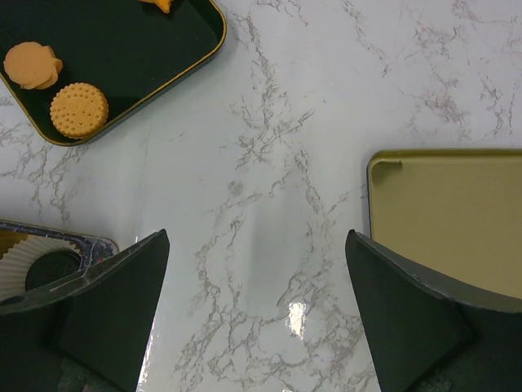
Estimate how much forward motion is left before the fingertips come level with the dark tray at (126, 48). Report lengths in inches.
about 8.3 inches
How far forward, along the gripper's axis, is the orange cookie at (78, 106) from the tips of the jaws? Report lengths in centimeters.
about 15.1 centimeters
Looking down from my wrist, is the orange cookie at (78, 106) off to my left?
yes
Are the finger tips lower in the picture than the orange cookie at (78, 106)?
yes
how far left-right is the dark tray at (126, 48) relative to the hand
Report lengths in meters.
0.119 meters to the left
